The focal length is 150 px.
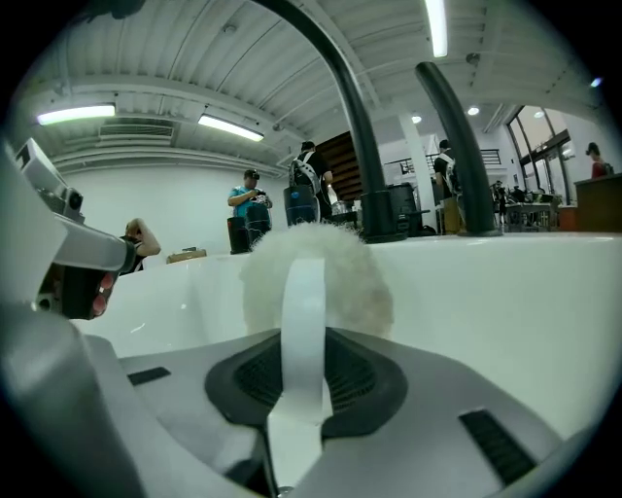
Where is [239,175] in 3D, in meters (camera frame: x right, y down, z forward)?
(-1.728, -1.849, 3.091)

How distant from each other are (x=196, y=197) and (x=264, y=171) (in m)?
1.858

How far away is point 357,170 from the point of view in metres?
3.476

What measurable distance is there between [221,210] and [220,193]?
0.393m

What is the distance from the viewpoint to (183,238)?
2.189 metres

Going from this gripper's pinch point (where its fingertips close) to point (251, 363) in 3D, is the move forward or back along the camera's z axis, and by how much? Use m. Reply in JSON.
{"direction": "back", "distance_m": 0.039}

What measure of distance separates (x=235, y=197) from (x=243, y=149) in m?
2.037

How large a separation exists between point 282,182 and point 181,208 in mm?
2854

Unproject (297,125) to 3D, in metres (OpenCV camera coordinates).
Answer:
(-0.277, -2.539, 2.410)

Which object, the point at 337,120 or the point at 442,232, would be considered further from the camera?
the point at 337,120

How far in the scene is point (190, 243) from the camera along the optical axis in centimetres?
230.7

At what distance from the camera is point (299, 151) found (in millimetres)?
3014

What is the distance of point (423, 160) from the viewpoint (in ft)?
5.639

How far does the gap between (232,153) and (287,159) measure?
1286 millimetres

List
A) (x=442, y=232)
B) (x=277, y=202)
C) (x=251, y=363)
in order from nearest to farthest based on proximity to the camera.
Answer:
(x=251, y=363) < (x=442, y=232) < (x=277, y=202)

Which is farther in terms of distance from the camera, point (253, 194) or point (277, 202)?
point (277, 202)

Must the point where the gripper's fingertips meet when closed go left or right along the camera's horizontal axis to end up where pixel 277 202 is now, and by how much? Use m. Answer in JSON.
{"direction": "left", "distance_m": 0.972}

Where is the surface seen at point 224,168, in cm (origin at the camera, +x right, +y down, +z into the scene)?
(-196.2, -190.1, 279.0)

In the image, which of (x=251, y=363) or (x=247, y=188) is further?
(x=247, y=188)

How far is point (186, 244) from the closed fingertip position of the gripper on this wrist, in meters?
3.145

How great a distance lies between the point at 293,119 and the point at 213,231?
8.866ft

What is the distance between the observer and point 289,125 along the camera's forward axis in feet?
7.530

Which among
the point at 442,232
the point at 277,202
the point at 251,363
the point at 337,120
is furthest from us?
the point at 277,202

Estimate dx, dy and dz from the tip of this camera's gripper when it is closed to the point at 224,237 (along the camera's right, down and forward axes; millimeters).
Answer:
(-1856, -369, 2748)

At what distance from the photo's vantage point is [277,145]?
2.896m

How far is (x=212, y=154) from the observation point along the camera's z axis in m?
2.203

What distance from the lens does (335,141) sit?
285.6cm
